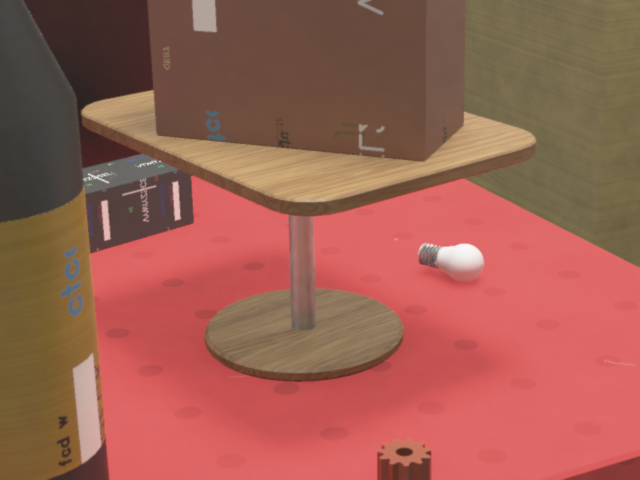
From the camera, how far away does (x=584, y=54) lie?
244.5 cm

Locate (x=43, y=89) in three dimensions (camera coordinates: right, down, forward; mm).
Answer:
(-102, -56, 510)

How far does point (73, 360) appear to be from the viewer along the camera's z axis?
0.55 meters

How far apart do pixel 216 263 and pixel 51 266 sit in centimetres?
34.8

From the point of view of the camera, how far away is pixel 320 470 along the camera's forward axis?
630 mm

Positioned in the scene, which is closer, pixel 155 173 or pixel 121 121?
pixel 121 121

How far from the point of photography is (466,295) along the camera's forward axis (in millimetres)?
815

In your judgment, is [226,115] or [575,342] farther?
[575,342]

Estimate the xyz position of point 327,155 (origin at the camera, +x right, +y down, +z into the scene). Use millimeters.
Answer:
(4, -41, 664)

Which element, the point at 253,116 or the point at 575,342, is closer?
the point at 253,116

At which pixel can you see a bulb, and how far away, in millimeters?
(453, 260), 823 millimeters

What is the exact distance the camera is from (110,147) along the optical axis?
100.4 cm

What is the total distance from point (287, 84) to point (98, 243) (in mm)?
275

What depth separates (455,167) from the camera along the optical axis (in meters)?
0.65

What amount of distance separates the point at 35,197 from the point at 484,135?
10.23 inches

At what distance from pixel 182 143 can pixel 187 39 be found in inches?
2.03

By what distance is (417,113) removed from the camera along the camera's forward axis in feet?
2.11

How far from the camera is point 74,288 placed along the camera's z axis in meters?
0.54
